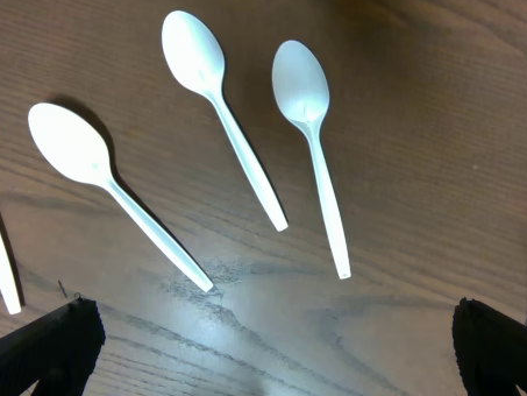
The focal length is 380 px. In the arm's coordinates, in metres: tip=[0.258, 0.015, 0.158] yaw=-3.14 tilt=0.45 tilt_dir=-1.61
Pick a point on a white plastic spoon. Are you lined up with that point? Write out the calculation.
White plastic spoon: pixel (69, 141)
Where the gripper would land: (265, 234)
Error right in the picture ≈ -0.135 m
Error up in the picture ≈ 0.062 m
Picture right, in the arm's axes = (cos(yaw), sin(yaw)) = (cos(-3.14), sin(-3.14)) = (-1.000, -0.002)
Picture up, in the arm's axes = (-sin(yaw), cos(yaw)) = (0.002, -1.000)
Move = error right × picture right + error up × picture up = -0.135 × (-1.000, -0.002) + 0.062 × (0.002, -1.000) = (0.135, -0.062) m
Target = tip + move = (0.258, 0.015) + (0.135, -0.062) = (0.393, -0.047) m
Length of the move = √(0.135² + (-0.062)²) = 0.149 m
Lined up (within 0.02 m)? 0.149 ≥ 0.02, so no
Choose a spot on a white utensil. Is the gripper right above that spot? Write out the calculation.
White utensil: pixel (193, 52)
Where the gripper would land: (265, 234)
Error right in the picture ≈ -0.051 m
Error up in the picture ≈ 0.124 m
Picture right, in the arm's axes = (cos(yaw), sin(yaw)) = (cos(-3.14), sin(-3.14)) = (-1.000, -0.002)
Picture up, in the arm's axes = (-sin(yaw), cos(yaw)) = (0.002, -1.000)
Move = error right × picture right + error up × picture up = -0.051 × (-1.000, -0.002) + 0.124 × (0.002, -1.000) = (0.051, -0.124) m
Target = tip + move = (0.258, 0.015) + (0.051, -0.124) = (0.309, -0.109) m
Length of the move = √(0.051² + (-0.124)²) = 0.134 m
Lined up (within 0.02 m)? 0.134 ≥ 0.02, so no
